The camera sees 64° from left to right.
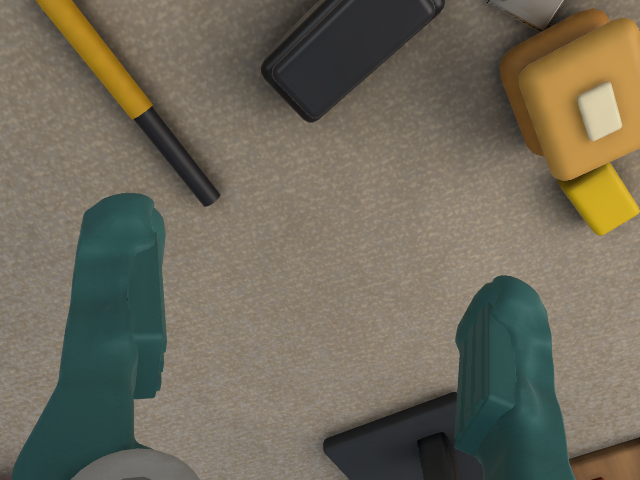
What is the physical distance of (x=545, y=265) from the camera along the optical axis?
27.3 cm

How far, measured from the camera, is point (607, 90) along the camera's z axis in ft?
0.59

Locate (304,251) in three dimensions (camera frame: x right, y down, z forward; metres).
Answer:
(-0.008, 0.006, 0.267)

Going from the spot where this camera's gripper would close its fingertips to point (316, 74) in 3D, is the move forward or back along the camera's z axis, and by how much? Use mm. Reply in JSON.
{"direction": "forward", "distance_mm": 65}

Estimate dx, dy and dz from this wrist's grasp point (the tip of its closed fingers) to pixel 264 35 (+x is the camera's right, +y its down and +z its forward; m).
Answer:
(-0.023, -0.091, 0.086)

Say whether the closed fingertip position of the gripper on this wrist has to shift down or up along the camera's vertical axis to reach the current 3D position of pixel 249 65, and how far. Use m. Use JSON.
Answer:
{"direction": "up", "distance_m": 0.081}

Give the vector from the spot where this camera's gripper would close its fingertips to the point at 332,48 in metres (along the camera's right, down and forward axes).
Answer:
(0.004, -0.076, 0.060)

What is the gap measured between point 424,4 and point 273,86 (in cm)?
6.3

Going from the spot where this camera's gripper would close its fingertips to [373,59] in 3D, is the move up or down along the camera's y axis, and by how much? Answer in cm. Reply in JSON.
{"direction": "up", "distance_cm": 7.3}

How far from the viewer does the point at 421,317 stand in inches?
11.52

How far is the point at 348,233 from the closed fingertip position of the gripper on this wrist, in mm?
139

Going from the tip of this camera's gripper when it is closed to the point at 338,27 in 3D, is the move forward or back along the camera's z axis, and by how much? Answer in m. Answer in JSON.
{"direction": "forward", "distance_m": 0.056}

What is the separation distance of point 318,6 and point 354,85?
3.1 cm

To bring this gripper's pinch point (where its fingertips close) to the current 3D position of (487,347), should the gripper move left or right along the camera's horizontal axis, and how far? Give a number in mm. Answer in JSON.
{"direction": "right", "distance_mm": 34}

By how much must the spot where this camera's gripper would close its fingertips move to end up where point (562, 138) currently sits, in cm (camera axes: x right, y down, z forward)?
(9.2, -4.6, 7.0)

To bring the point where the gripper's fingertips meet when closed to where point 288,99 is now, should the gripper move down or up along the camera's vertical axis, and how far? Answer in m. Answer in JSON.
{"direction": "up", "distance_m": 0.063}

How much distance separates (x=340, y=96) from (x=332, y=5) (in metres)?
0.03

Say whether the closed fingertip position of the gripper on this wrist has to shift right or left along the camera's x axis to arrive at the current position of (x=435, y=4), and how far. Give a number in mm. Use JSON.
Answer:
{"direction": "right", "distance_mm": 41}

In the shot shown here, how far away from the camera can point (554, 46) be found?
19.5 centimetres

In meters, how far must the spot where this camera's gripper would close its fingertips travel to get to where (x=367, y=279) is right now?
0.16
